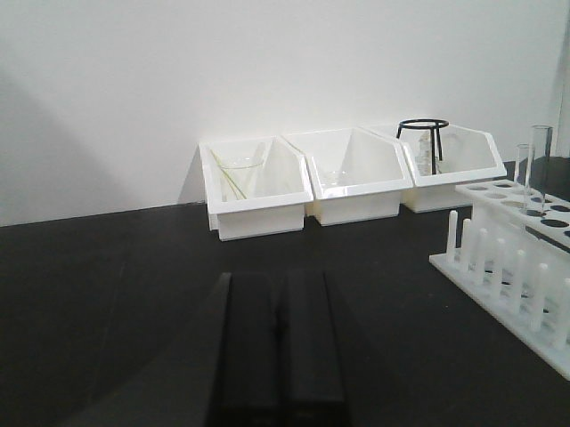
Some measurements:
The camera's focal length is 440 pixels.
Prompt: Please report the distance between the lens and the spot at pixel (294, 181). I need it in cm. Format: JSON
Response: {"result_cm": 67.4}

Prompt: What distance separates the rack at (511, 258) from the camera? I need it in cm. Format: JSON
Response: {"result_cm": 44.0}

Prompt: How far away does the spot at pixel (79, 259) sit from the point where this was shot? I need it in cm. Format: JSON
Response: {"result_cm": 63.4}

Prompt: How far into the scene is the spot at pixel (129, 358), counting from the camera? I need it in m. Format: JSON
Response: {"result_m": 0.416}

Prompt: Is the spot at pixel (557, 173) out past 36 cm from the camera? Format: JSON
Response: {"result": true}

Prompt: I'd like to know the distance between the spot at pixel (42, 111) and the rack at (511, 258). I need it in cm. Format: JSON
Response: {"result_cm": 72.8}

